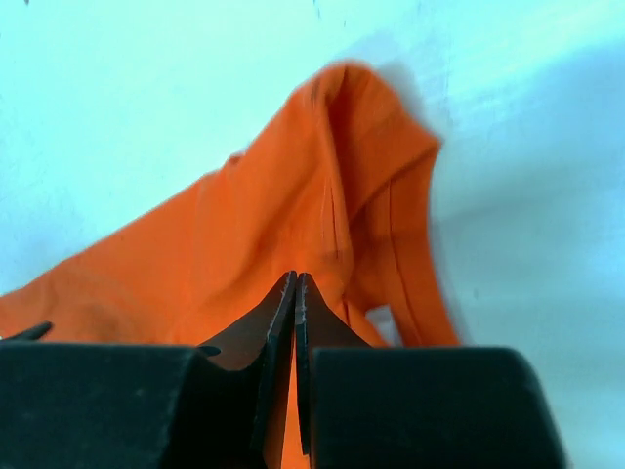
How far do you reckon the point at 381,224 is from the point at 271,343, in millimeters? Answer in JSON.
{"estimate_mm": 100}
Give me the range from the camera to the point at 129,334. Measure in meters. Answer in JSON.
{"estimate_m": 0.316}
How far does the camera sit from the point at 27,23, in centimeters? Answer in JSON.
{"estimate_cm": 26.8}
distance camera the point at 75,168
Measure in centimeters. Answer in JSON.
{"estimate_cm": 29.8}
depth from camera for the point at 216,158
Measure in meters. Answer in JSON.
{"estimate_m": 0.215}
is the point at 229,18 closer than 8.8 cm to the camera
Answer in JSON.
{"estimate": false}
